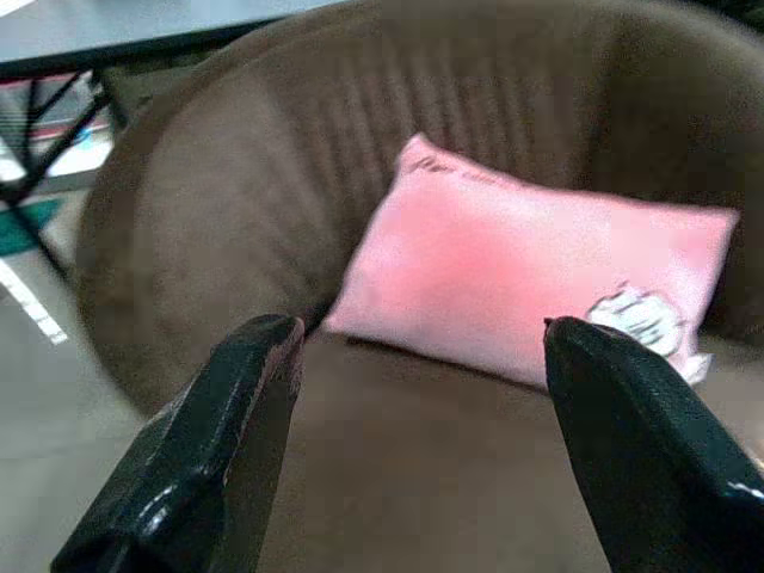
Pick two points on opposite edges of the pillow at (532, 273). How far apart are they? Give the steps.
Actual span ≈ 38.0 cm
Opposite edges: (367, 233), (703, 315)
Span in pixels = √((703 - 367)² + (315 - 233)²) = 346 px
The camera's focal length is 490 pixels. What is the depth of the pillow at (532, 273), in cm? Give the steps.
Depth = focal length × actual span / span in pixels = 490 × 38.0 / 346 = 53.8 cm
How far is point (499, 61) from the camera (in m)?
0.62
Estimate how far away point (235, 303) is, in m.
0.55
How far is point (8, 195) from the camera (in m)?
0.87
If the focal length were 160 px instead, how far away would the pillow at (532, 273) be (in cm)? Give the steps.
Depth = focal length × actual span / span in pixels = 160 × 38.0 / 346 = 17.6 cm
